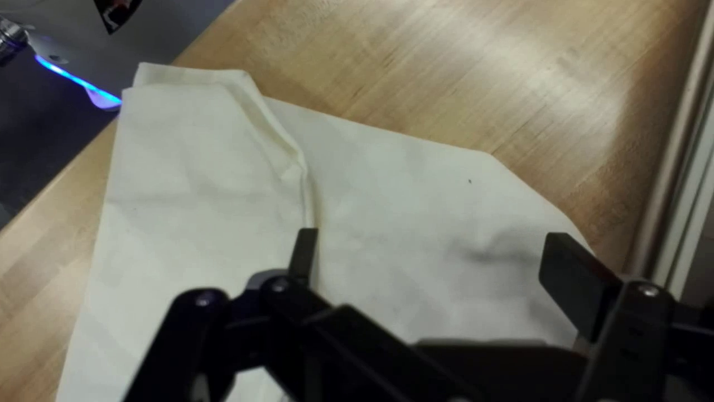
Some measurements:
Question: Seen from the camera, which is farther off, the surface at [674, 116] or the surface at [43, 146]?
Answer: surface at [43, 146]

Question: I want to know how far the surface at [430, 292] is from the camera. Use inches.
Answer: 7.5

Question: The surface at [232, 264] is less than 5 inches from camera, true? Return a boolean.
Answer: False

